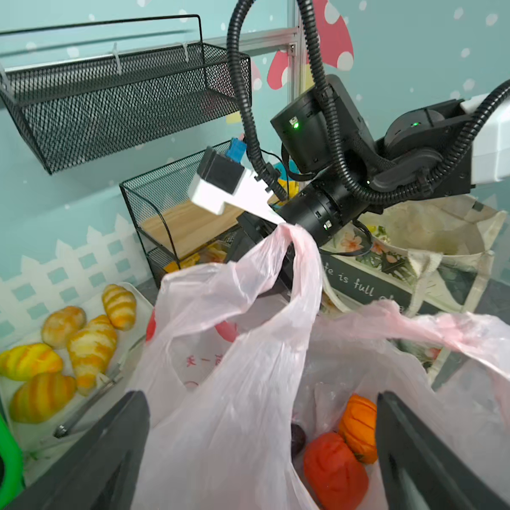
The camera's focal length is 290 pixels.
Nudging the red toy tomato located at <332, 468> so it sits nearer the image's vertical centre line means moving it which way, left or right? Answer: left
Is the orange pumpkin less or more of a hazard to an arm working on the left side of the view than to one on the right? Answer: less
